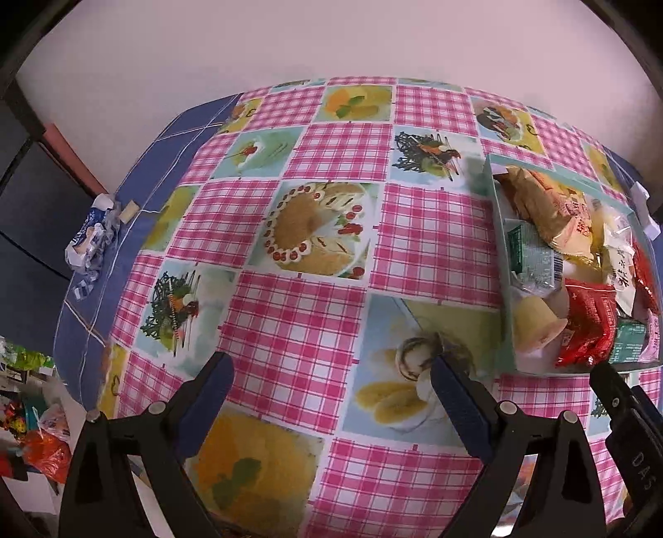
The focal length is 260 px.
Which is the more faraway one, the surface at (517, 330) or the surface at (195, 152)?
Answer: The surface at (195, 152).
How far is the surface at (162, 211) located from the surface at (377, 103)? No need to be exact. Spell it out.
Answer: Thirty-seven centimetres.
Estimate the distance from the camera to the surface at (395, 478). No need to be exact. Spell it out.
Answer: Fifteen centimetres.
